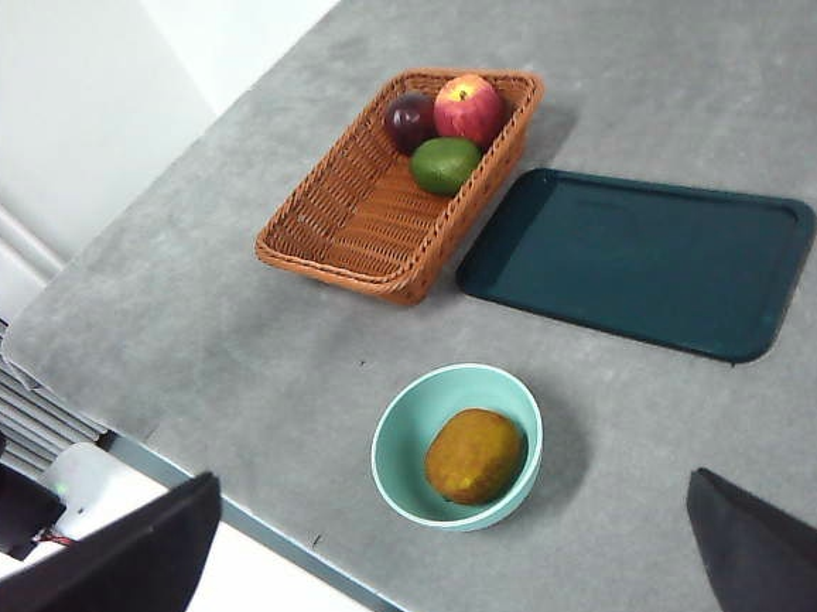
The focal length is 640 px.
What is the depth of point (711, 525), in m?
0.112
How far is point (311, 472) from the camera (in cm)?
51.1
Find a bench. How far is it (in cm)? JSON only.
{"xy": [246, 355], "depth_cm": 61.3}
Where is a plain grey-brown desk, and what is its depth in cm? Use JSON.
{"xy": [669, 85], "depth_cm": 65.6}
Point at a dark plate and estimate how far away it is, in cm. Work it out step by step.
Position in the image: (641, 257)
Opposite edges: (492, 215), (794, 289)
Size in the image = √((794 − 492)² + (289 − 215)²) = 311 px
Real size ≈ 26.9 cm
Depth = focal length × real size / size in the image = 640 × 26.9 / 311 = 55.4 cm
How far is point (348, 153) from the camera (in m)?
0.663
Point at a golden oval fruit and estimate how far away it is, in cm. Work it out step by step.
Position in the image: (474, 455)
Opposite edges: (445, 498), (503, 416)
Size in the image = √((503 − 445)² + (498 − 416)²) = 100 px
Real size ≈ 6.8 cm
Depth = focal length × real size / size in the image = 640 × 6.8 / 100 = 43.5 cm
